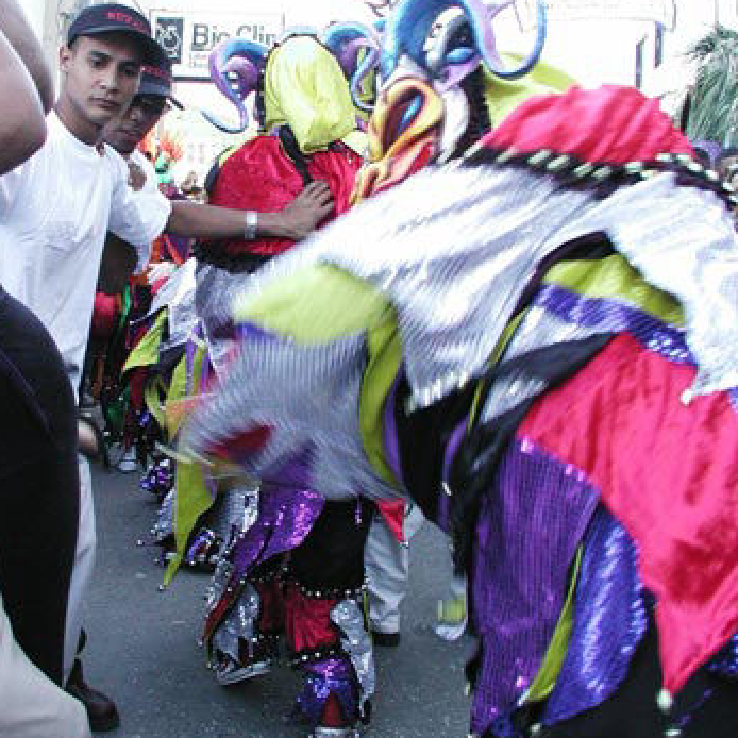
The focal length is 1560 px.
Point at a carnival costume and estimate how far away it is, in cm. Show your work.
Pixel: (286, 517)
Edge pixels: (286, 39), (317, 734)
Span in the image = sqrt((317 - 286)**2 + (734 - 39)**2) = 696 px
True span ~ 167.3 cm
Distance = focal length * true span / span in the image = 1560 * 167.3 / 696 = 375.0 cm
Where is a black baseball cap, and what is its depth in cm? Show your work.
Pixel: (118, 24)
Edge pixels: (77, 13), (166, 56)
Span in the image = sqrt((166 - 77)**2 + (56 - 13)**2) = 99 px
True span ~ 23.9 cm
Distance = focal length * true span / span in the image = 1560 * 23.9 / 99 = 376.6 cm
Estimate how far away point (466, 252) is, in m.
2.201
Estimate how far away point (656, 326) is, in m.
2.147
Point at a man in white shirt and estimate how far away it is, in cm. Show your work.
Pixel: (73, 232)
Edge pixels: (92, 724), (111, 3)
Span in the image = sqrt((111 - 92)**2 + (724 - 3)**2) = 721 px
True span ~ 163.9 cm
Distance = focal length * true span / span in the image = 1560 * 163.9 / 721 = 354.6 cm
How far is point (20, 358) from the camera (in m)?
2.591
